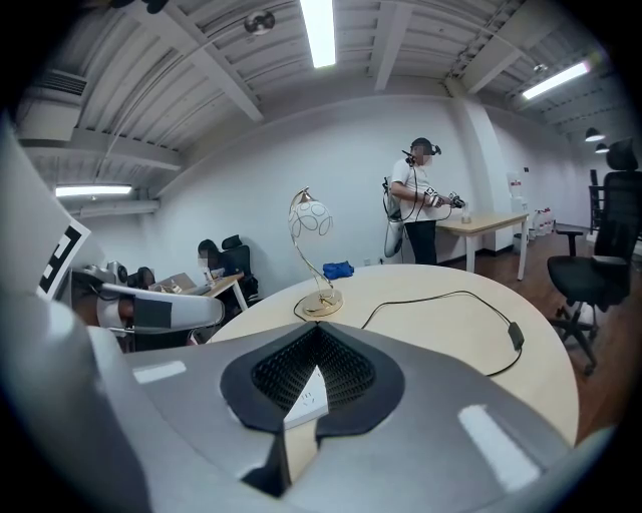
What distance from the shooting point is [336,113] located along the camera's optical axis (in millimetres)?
1409

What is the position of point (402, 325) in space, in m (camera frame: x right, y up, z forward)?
(0.197, -0.178, 0.319)

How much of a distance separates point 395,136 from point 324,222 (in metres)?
1.812

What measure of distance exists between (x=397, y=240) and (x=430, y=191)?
0.572 meters

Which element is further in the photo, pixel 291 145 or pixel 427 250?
pixel 291 145

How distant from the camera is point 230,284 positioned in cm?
124.1

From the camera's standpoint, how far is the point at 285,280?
6.347 feet

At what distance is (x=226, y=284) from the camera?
1.194 meters

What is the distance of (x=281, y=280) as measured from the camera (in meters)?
1.940

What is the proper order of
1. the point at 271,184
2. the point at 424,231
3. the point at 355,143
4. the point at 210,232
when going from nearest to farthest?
the point at 424,231 < the point at 355,143 < the point at 271,184 < the point at 210,232

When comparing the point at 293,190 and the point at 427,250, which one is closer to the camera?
the point at 427,250

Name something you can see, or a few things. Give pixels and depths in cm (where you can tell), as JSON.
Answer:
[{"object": "standing person", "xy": [417, 200], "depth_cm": 104.3}, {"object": "strip", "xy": [310, 400]}, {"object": "lamp", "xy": [318, 299], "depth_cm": 51.7}]

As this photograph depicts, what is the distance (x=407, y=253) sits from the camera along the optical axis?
1.598 meters

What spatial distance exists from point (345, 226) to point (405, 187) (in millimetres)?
793

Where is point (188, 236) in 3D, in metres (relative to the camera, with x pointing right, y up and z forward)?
(-2.157, 0.239, 1.977)

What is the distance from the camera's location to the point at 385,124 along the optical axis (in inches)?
53.89

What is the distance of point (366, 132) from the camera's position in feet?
4.675

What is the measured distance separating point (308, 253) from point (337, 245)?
1.189ft
